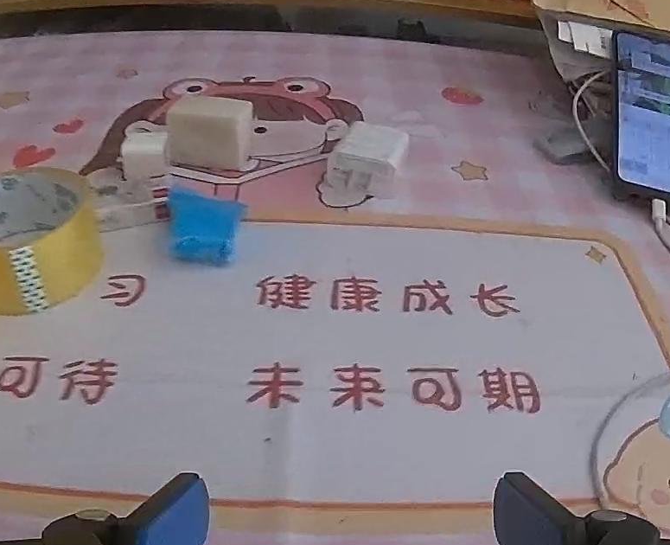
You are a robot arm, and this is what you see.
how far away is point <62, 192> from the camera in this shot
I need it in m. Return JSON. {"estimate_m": 0.346}
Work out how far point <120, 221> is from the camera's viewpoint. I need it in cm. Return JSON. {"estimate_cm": 36.7}
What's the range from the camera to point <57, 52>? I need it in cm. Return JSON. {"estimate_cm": 60.9}
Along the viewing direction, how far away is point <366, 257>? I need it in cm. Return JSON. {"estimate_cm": 36.0}
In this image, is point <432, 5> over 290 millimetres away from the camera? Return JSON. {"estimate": true}
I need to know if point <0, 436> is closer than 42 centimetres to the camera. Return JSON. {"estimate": true}
